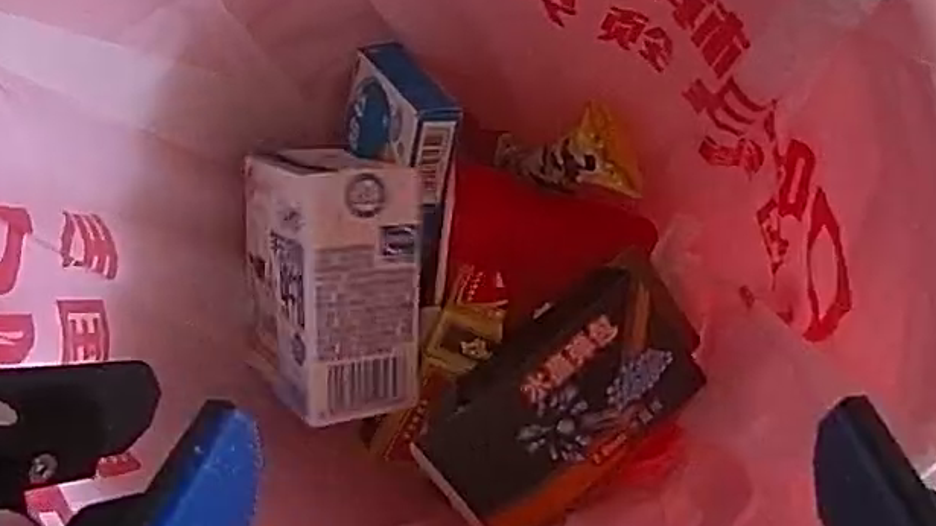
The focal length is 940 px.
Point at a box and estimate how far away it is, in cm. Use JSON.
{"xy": [329, 218], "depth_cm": 29.9}
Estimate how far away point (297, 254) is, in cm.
29.8
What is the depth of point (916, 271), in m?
0.160
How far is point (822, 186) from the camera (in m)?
0.210
